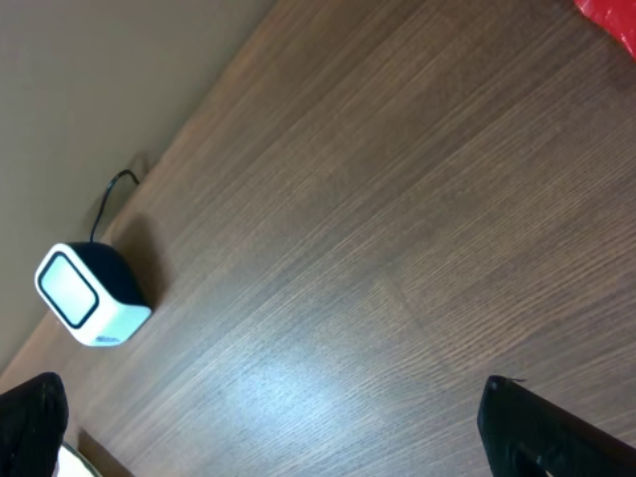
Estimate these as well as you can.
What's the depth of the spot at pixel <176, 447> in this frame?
49 cm
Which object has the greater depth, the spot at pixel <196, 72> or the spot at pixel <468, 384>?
The spot at pixel <196, 72>
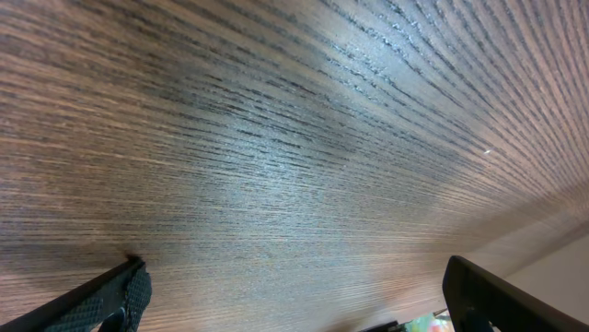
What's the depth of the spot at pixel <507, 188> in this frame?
18 cm
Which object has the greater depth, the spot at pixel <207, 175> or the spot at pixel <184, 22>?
The spot at pixel <207, 175>
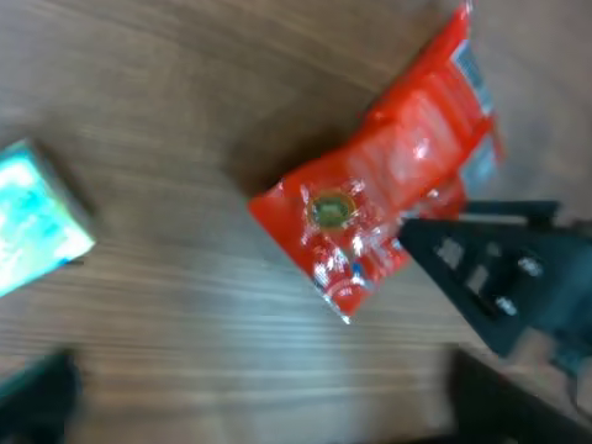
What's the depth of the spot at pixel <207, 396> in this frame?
30 cm
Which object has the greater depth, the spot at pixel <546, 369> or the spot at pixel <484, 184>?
The spot at pixel <546, 369>
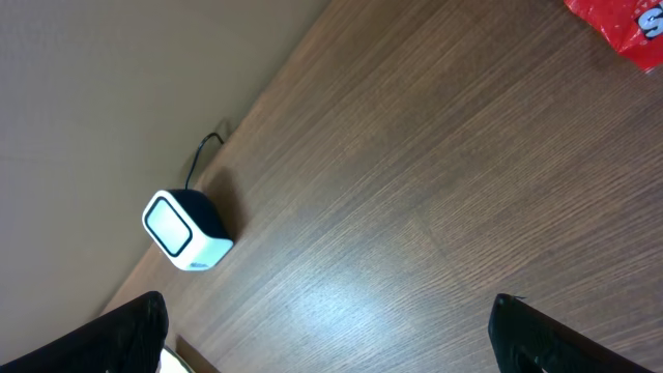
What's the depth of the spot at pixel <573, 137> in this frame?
29 cm
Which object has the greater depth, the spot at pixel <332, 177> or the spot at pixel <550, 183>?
The spot at pixel <332, 177>
